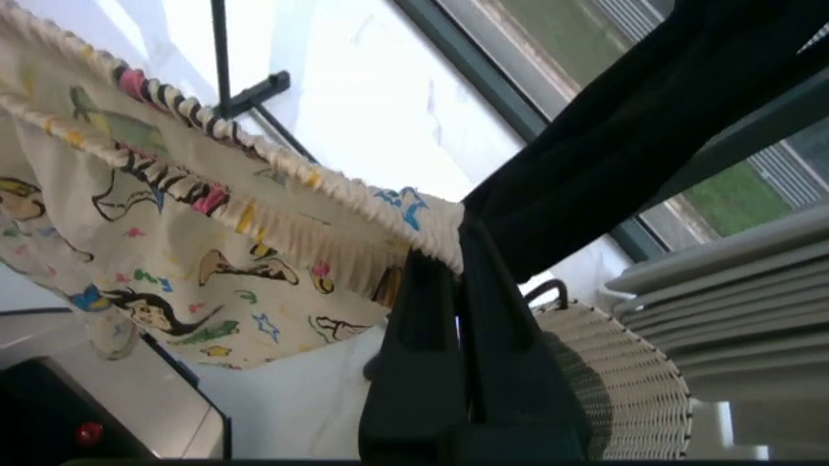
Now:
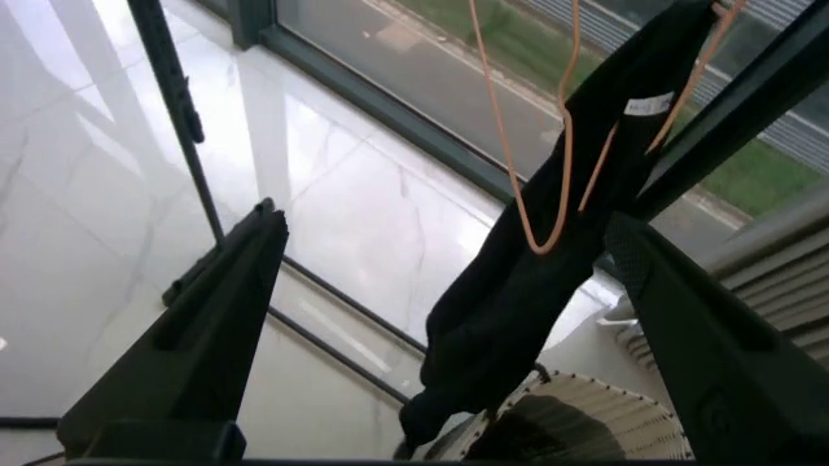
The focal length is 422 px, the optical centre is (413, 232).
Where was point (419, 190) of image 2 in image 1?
[446, 112]
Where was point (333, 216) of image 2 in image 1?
[353, 113]
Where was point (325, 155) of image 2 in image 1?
[356, 50]
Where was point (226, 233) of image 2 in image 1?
[234, 99]
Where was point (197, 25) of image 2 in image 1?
out of view
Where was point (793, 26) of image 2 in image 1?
out of view
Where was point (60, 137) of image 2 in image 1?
out of view
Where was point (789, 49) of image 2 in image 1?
out of view
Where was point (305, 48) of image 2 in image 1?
out of view
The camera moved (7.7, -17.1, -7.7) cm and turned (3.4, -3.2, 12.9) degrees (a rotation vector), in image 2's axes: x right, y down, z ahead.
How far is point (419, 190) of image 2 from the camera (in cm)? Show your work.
Match in image 1: (446, 112)
Lens distortion: small
With the camera's turn undone = (446, 112) rotated by (-3.4, 3.2, -12.9) degrees = (444, 131)
Shift in y = 131 - 190 = -59 px
Pixels from centre = 131 - 232 = -101 px
Depth = (focal length * move down - pixels from centre * move ahead) / shift = (422 * (-17.1) - (-101) * (-7.7)) / (-59) = (-7216.2 - 777.7) / (-59) = -7993.9 / (-59) = 135.5 cm
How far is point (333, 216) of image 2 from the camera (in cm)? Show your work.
Match in image 1: (353, 113)
Lens distortion: small
With the camera's turn undone = (353, 113) rotated by (-3.4, 3.2, -12.9) degrees = (356, 154)
Shift in y = 154 - 216 = -62 px
Pixels from centre = 154 - 232 = -78 px
Depth = (focal length * move down - pixels from centre * move ahead) / shift = (422 * (-17.1) - (-78) * (-7.7)) / (-62) = (-7216.2 - 600.6) / (-62) = -7816.8 / (-62) = 126.1 cm
